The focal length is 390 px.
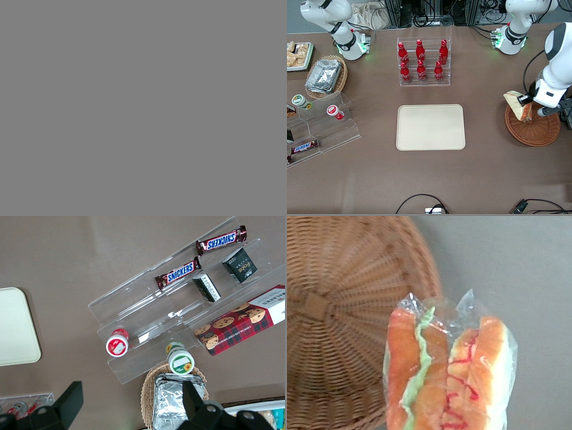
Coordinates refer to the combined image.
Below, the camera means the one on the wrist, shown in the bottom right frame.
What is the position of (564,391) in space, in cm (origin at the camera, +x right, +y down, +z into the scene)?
(16.8, 8.5, 46.4)

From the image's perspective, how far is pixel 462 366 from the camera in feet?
0.436

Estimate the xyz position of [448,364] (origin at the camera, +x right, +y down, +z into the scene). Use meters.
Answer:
(0.007, 0.014, 0.134)

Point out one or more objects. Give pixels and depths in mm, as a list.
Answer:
- basket [287, 294]: 460 mm

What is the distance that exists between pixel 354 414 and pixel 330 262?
173 millimetres

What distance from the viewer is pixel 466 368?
0.434 feet

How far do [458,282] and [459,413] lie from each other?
34.5cm

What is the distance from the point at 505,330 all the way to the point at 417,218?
0.324m

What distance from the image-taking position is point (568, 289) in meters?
0.445

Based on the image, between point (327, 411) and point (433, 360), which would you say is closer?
point (433, 360)

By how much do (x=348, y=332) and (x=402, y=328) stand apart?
0.323 m

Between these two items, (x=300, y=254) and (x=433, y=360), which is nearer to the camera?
(x=433, y=360)

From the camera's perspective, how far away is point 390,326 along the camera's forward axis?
151 millimetres

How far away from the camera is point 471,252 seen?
44.9 centimetres

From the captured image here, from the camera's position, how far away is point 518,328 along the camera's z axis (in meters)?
0.457

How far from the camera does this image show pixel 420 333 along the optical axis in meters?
0.145

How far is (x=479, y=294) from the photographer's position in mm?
456
